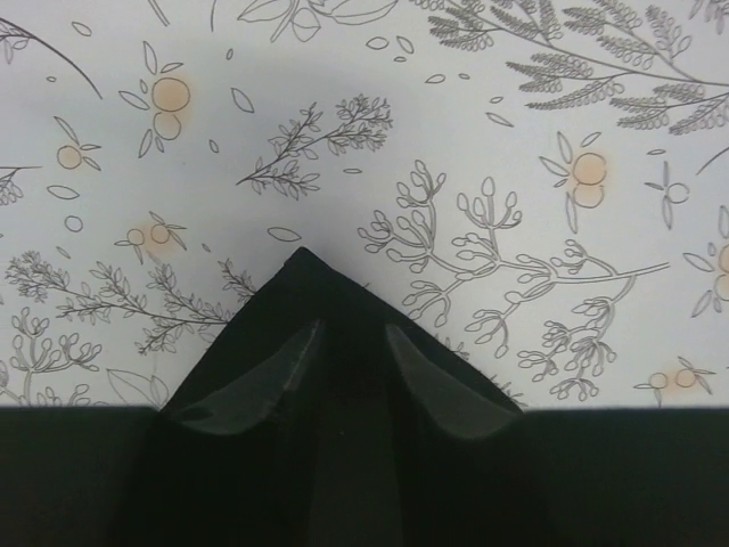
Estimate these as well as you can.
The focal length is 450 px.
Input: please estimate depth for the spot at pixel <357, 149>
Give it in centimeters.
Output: roughly 14.5 cm
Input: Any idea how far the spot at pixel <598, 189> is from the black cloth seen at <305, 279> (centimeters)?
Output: roughly 10.0 cm
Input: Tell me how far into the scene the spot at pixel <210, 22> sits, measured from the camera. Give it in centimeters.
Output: roughly 14.1 cm
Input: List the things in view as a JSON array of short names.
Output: ["patterned surface", "black cloth-like item", "gripper"]
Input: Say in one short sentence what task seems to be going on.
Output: The gripper seems to be positioned over a piece of cloth, perhaps to grasp or fold it.
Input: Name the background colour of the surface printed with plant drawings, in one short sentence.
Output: The background of the printed surface is white or pale grey.
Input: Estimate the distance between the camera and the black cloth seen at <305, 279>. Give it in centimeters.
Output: roughly 15.3 cm
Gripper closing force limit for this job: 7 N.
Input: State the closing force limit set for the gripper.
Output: 7 N
